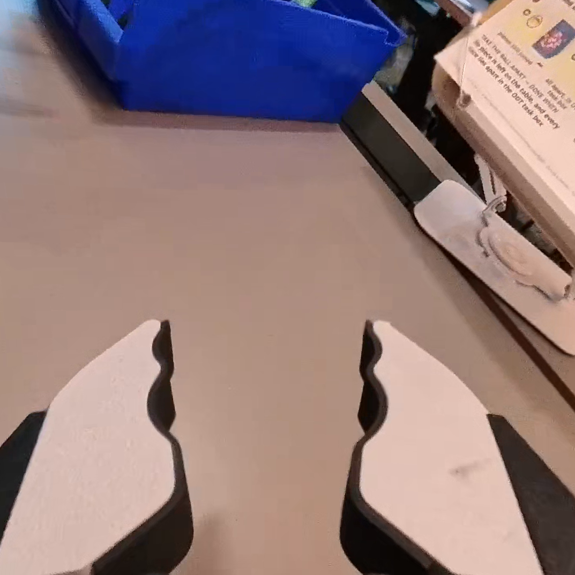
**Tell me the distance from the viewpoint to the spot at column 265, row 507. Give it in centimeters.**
19.7 cm

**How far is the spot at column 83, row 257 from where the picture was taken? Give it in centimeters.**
24.7 cm

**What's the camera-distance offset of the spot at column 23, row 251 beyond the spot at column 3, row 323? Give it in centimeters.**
3.2 cm

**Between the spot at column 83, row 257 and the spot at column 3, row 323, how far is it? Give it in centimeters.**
6.1 cm

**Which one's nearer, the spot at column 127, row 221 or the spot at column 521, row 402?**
The spot at column 127, row 221

